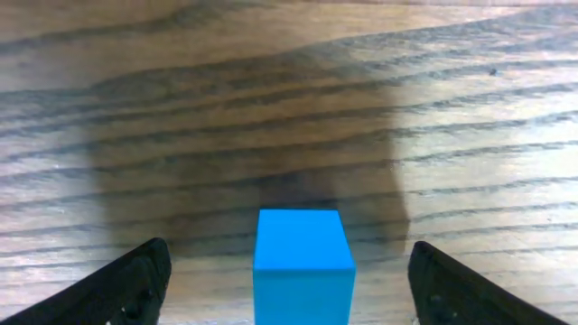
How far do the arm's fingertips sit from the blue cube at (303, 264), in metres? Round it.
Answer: Around 0.03 metres, I'd say.
